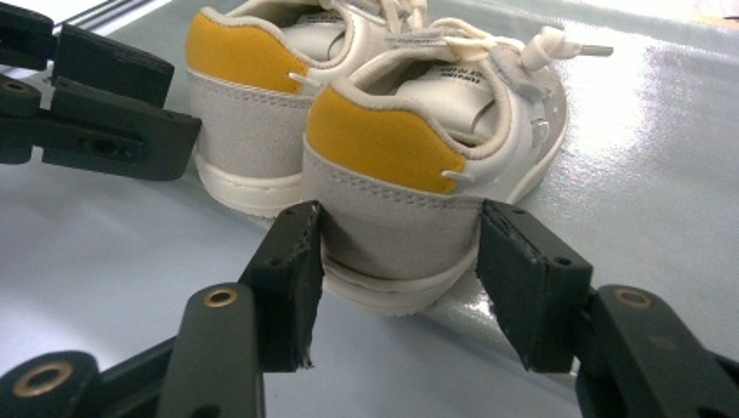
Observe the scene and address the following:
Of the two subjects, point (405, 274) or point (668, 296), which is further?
point (668, 296)

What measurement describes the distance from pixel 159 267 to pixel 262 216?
4.5cm

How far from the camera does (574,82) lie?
221 mm

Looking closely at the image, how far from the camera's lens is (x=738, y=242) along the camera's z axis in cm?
15.5

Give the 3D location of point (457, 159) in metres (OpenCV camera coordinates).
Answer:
(0.020, -0.011, 0.084)

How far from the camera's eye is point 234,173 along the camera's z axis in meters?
0.140

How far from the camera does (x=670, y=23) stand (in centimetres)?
26.0

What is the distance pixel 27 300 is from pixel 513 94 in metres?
0.183

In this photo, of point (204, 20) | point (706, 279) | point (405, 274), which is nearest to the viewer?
point (405, 274)

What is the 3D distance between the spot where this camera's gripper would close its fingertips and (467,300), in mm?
44

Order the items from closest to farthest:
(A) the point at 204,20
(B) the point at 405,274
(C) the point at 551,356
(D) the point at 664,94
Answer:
(C) the point at 551,356 < (B) the point at 405,274 < (A) the point at 204,20 < (D) the point at 664,94

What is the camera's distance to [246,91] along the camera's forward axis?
4.86 inches

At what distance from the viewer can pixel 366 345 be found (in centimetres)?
13.1

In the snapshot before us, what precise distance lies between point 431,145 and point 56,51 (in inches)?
6.20

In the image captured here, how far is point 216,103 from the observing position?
0.420ft

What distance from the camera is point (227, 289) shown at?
6.7 centimetres

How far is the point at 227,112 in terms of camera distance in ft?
0.421

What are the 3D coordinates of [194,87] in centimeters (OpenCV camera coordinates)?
(-6.1, -4.2, 13.1)

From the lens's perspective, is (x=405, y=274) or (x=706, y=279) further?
(x=706, y=279)

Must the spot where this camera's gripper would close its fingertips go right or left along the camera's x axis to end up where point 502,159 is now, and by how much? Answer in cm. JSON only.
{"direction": "right", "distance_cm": 2.4}

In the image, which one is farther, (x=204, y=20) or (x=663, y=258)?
(x=663, y=258)

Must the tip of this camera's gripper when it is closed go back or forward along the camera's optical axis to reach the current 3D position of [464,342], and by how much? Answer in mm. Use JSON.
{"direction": "forward", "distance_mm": 19}

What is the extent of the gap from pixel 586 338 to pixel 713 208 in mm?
152

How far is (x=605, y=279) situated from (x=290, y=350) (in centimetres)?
13.0

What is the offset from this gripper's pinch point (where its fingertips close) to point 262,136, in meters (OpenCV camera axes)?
(-0.046, -0.031, 0.019)

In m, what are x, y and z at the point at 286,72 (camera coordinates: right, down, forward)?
(-0.027, -0.044, 0.123)
